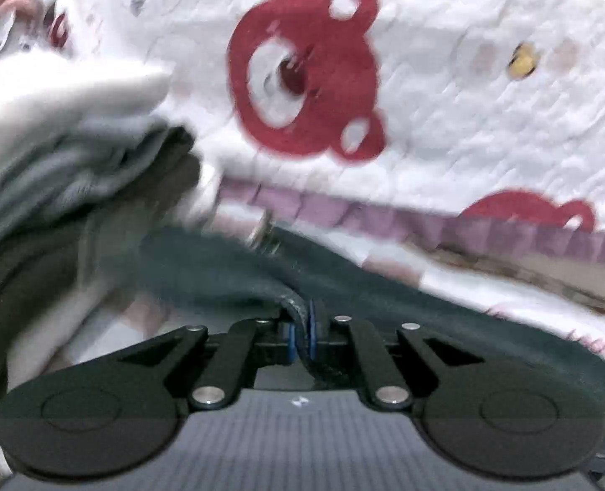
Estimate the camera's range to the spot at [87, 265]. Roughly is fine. I'd estimate 20 cm.
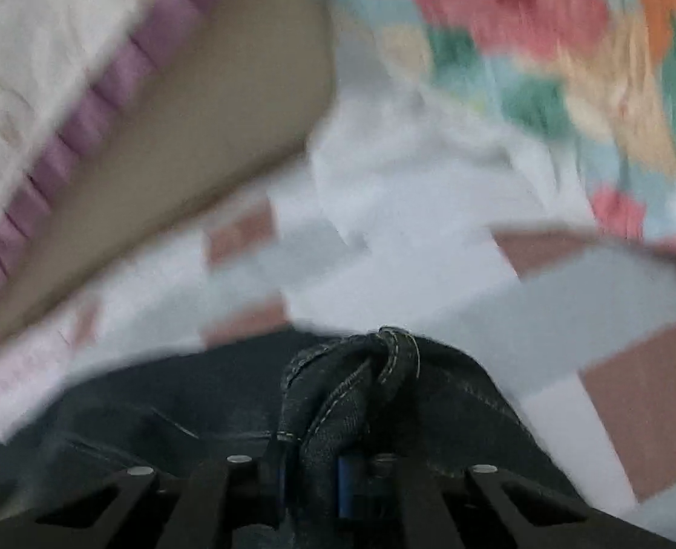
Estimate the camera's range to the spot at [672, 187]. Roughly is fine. I'd estimate 19 cm.
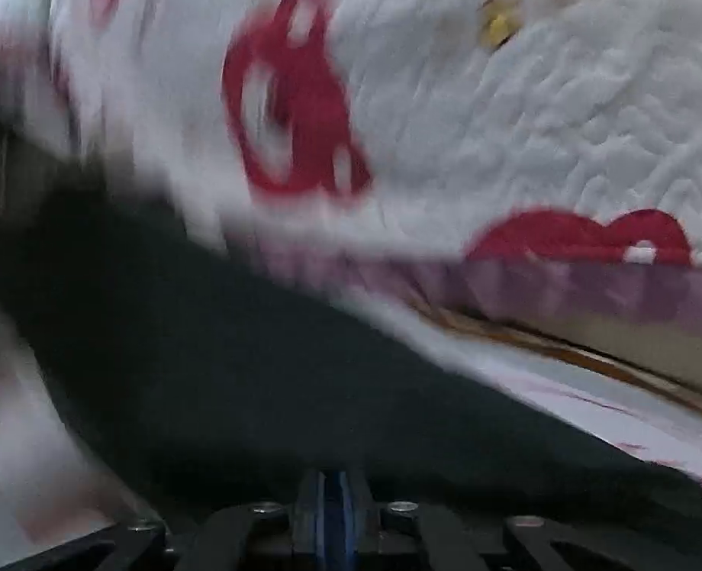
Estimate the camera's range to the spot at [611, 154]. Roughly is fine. I'd estimate 37 cm.
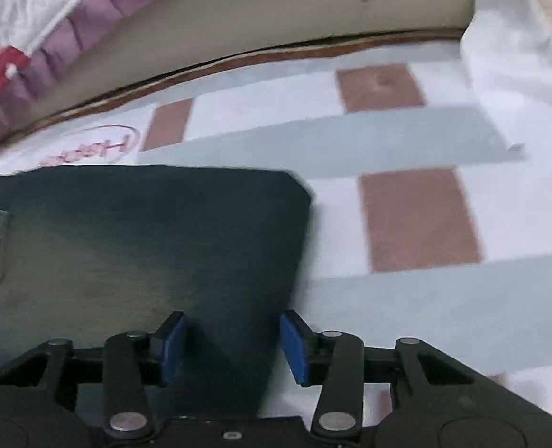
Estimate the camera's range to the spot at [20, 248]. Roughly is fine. I'd estimate 20 cm.
